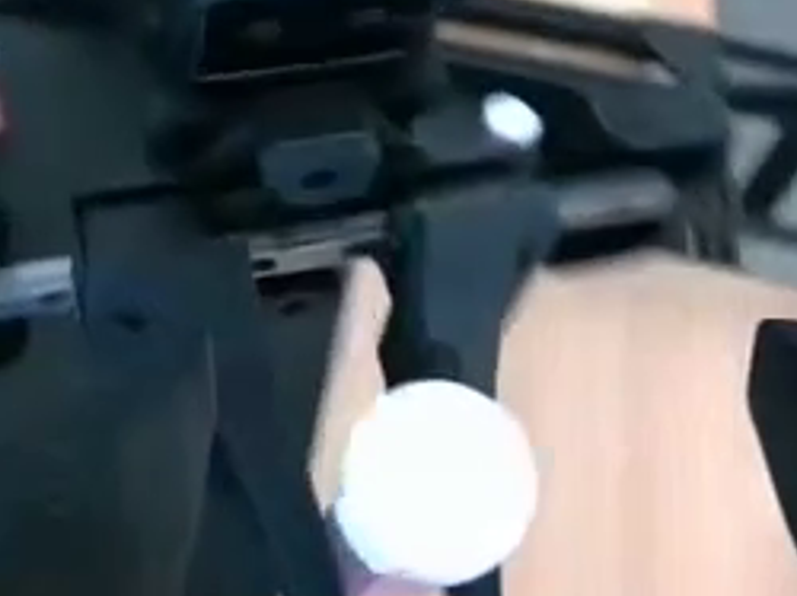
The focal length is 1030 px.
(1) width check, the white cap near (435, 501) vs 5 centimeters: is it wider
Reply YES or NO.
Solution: NO
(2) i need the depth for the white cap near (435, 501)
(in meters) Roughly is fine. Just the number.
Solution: 0.14
